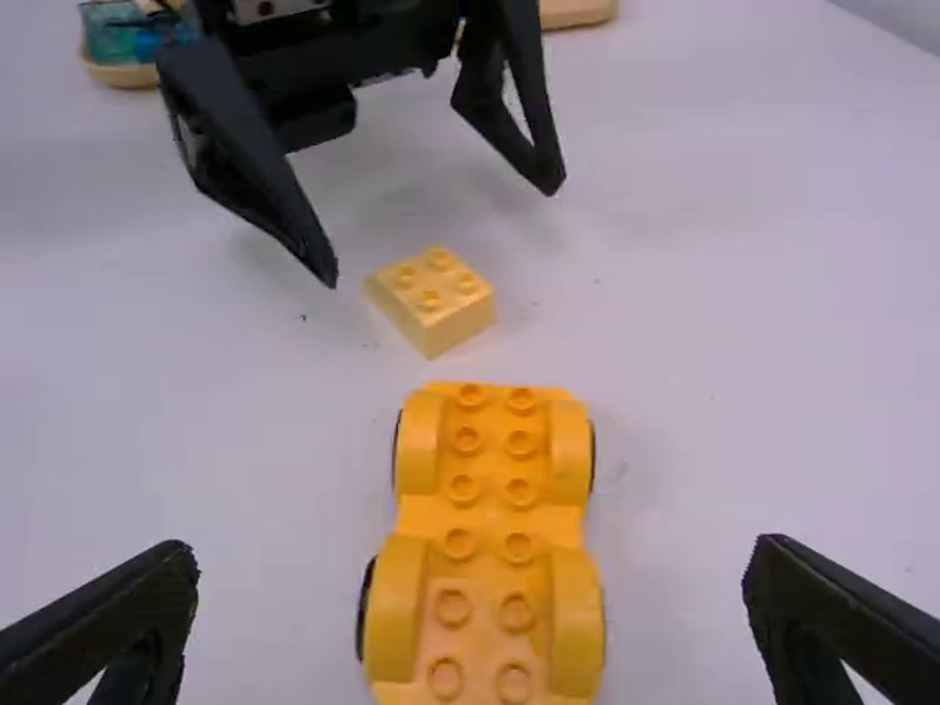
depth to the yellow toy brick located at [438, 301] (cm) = 21.0
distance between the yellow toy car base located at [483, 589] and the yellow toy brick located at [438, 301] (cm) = 10.3
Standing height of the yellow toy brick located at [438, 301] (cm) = 2.4
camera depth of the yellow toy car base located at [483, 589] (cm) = 14.5
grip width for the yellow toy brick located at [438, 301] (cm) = 4.0
